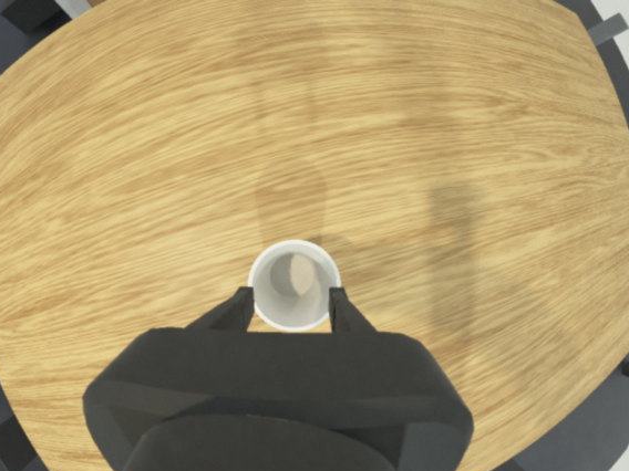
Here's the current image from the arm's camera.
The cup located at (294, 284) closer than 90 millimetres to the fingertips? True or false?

False.

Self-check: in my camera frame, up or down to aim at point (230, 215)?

Go up.

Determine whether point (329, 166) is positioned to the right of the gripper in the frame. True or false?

True.

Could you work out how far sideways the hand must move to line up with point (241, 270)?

Around 62 millimetres left.

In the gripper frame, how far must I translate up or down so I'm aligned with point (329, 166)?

Offset is 91 millimetres up.

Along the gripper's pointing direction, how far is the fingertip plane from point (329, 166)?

164 millimetres in the pointing direction.

